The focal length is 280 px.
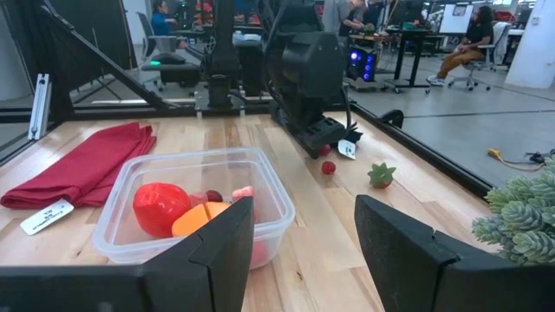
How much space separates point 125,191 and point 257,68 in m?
0.864

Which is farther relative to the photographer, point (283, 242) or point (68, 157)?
point (68, 157)

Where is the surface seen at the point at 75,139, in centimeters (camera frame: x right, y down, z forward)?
(-41.0, -3.7, 56.1)

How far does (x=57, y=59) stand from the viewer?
0.590 metres

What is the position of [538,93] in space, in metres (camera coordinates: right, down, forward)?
(3.958, -0.977, 4.236)

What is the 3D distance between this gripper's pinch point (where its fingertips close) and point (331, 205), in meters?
0.289

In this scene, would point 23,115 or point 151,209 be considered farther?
point 23,115

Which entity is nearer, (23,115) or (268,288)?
(268,288)

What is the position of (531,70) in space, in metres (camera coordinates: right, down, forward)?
(3.757, -1.291, 4.145)

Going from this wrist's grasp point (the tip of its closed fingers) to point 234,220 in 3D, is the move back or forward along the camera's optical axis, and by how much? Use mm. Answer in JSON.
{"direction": "back", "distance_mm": 29}

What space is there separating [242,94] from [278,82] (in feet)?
1.399

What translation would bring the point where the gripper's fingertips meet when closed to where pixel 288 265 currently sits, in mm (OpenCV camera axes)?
(0, 94, 182)

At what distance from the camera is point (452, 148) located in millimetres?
2557

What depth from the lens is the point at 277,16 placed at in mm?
357

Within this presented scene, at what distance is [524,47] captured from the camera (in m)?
4.105

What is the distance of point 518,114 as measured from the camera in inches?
137.84

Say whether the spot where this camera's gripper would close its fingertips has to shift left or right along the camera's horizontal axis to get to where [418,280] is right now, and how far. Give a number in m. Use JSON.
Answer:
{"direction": "right", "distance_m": 0.023}

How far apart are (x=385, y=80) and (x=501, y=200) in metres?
4.614

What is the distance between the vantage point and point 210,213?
300 millimetres

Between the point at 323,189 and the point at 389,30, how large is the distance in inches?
161.67

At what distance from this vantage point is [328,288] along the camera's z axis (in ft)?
0.879

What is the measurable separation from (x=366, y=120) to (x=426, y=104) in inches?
143.76

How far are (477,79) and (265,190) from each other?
585.6 cm

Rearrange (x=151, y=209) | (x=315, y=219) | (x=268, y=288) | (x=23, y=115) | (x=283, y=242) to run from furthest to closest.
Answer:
(x=23, y=115), (x=315, y=219), (x=283, y=242), (x=151, y=209), (x=268, y=288)

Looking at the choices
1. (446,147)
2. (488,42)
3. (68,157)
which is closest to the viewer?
(68,157)

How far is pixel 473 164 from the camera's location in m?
2.308

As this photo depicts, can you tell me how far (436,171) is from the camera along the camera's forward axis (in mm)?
487
